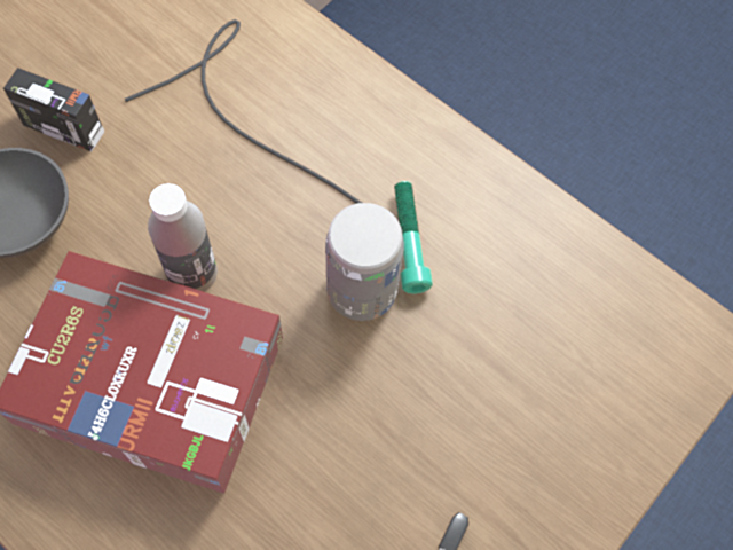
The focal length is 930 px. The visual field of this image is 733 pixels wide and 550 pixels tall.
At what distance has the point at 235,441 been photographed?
82.8 cm

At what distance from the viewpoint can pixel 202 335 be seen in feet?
2.783

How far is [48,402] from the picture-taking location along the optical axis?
2.685ft

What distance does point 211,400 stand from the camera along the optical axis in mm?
823

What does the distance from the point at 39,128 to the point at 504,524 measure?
0.627 meters

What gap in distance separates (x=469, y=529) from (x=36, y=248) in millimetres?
495

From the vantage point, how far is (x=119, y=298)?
86.1 centimetres

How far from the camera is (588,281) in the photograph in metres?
0.951

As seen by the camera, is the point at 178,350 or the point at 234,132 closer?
the point at 178,350

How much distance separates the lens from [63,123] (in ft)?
3.147

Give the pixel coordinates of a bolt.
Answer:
(412, 258)

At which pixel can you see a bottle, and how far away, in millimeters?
(181,240), 829 millimeters

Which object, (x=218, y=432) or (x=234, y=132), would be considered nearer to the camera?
(x=218, y=432)

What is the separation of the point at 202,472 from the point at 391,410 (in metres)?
0.192

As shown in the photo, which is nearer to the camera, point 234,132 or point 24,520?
point 24,520

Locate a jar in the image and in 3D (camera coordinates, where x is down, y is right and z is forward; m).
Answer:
(363, 261), at (-0.011, -0.003, 0.815)

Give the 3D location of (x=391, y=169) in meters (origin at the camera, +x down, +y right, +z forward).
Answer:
(-0.113, 0.026, 0.998)

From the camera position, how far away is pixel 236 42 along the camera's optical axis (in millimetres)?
1060

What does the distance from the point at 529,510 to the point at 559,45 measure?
62.72 inches

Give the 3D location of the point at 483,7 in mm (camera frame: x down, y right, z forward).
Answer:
(-648, 284, 2258)
